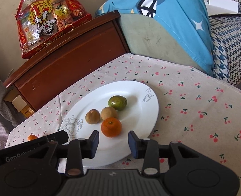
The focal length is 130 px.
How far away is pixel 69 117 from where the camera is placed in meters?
0.276

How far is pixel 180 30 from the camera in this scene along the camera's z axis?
204 mm

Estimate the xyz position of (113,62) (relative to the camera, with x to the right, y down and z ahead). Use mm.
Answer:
(-25, -123, 446)

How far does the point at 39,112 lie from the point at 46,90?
3.40 inches

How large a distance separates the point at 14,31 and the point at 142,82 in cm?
85.9

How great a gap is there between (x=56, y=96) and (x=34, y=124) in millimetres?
126

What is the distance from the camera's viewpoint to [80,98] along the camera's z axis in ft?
1.128

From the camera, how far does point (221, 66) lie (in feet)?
0.779

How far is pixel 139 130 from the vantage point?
185 mm

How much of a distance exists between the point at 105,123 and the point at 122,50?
1.161 ft

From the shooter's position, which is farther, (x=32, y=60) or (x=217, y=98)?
(x=32, y=60)

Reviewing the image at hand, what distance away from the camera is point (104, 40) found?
1.411 feet

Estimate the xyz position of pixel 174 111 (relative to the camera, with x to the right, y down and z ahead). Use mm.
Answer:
(87, 21, 197)

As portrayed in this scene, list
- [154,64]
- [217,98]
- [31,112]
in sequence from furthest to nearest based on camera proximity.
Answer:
[31,112], [154,64], [217,98]

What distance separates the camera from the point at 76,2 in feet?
1.560

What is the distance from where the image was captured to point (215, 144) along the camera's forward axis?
0.126 metres

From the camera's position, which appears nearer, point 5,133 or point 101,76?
point 101,76

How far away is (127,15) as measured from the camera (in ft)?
1.118

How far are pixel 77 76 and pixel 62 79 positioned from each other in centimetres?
5.8

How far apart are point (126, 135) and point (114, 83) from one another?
0.482 feet

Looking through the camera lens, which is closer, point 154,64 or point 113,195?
point 113,195

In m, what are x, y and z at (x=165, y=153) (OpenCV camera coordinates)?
(0.033, 0.040, 0.085)

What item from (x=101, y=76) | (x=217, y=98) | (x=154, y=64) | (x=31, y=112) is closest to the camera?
(x=217, y=98)
